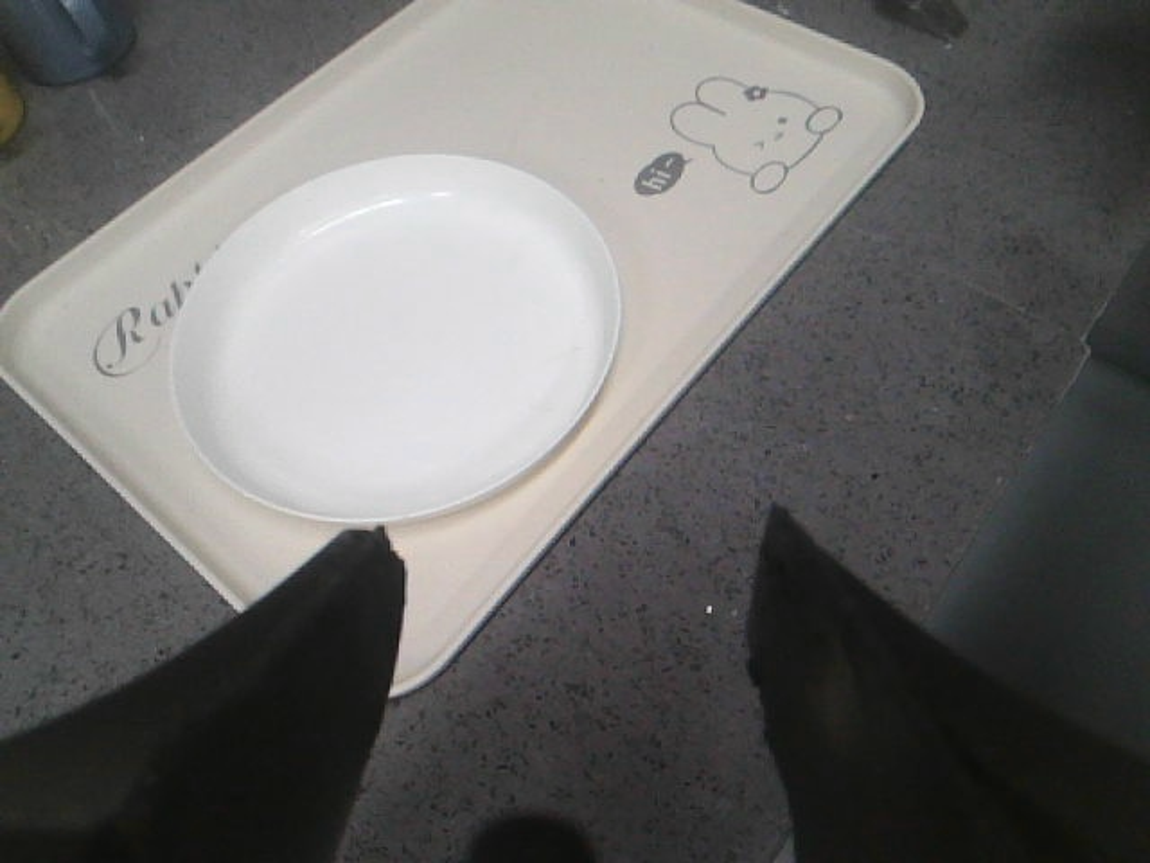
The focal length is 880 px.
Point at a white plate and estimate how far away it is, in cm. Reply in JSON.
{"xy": [398, 337], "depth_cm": 37.7}
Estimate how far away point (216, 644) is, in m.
0.084
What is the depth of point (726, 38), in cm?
46.9
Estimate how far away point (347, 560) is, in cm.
10.4
